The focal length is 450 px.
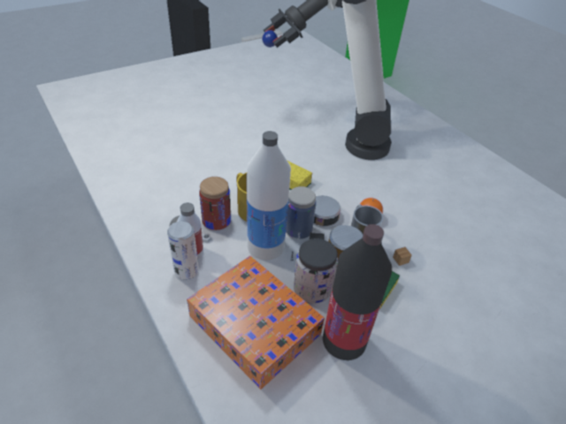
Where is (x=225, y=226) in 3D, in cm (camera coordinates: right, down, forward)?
(-14.0, 3.5, 109.0)

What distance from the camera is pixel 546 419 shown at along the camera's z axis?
0.802 metres

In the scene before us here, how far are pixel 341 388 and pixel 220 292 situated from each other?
28.9cm

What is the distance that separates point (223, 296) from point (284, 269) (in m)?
0.182

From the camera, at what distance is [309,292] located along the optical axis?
92.7 centimetres

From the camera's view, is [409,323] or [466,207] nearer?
[409,323]

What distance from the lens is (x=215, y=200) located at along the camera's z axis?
1023mm

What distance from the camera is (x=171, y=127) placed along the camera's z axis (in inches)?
55.22

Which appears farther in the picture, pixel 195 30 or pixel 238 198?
pixel 195 30

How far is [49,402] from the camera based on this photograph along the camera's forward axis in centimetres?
167.4

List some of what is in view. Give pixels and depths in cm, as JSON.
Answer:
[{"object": "bottle", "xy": [267, 199], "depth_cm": 90.5}, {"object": "block", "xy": [401, 256], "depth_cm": 102.6}, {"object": "box", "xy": [256, 320], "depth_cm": 84.8}, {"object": "jar", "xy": [315, 270], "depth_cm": 88.1}]

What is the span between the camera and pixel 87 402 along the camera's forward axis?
168.1 centimetres

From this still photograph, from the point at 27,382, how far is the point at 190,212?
1284 mm

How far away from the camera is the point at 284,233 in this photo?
1.010 m

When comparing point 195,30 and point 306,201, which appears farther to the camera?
point 195,30

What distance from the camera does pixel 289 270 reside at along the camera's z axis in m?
1.016

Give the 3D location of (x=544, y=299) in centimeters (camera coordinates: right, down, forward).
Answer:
(57.5, 19.2, 99.5)

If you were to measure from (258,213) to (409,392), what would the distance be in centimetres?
44.6
